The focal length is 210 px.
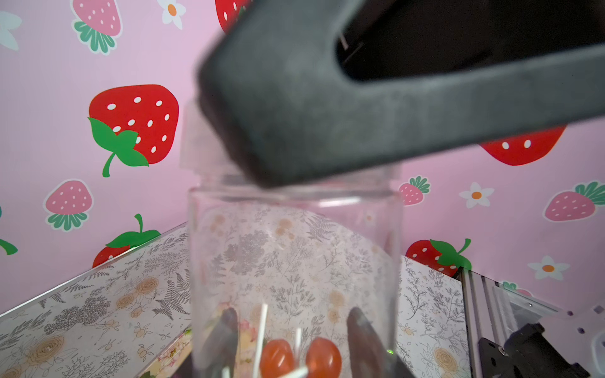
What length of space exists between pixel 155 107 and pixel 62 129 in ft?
0.54

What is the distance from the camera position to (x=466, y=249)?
1.806ft

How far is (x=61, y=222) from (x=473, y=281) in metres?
0.93

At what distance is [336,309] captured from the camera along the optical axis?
37.6cm

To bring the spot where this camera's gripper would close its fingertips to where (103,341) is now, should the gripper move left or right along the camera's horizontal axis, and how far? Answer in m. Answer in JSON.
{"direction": "left", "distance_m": 0.318}

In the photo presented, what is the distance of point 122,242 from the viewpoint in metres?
0.52

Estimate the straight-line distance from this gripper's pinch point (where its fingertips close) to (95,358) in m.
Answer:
0.43

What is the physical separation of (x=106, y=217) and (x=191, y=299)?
26.7 centimetres

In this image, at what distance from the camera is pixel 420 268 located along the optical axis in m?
0.55

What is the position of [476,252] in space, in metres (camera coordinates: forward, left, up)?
(0.540, -0.466, -0.135)

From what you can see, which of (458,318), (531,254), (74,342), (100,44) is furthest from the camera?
(531,254)

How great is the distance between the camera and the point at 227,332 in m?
0.34

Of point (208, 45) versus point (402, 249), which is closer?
point (208, 45)

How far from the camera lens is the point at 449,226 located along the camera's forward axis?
0.55m

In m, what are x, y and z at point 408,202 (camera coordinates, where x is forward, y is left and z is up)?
(0.581, -0.313, -0.017)

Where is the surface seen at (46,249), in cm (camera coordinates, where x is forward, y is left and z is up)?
(40.3, 47.6, -9.5)

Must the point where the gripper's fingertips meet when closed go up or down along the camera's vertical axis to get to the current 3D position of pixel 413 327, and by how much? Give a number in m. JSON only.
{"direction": "down", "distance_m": 0.193}

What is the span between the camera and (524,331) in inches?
11.59

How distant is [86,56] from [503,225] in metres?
0.92

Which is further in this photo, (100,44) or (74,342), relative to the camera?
(100,44)

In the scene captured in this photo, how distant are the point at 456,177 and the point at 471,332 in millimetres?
310

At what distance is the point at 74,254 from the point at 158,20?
19.39 inches

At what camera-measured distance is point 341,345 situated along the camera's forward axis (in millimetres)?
292

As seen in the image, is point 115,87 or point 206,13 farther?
point 206,13

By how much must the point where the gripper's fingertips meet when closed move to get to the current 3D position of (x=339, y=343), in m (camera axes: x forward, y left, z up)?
(0.201, -0.063, -0.144)

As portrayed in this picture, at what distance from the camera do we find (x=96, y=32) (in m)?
0.38

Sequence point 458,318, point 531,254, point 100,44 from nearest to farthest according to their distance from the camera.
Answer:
point 100,44 → point 458,318 → point 531,254
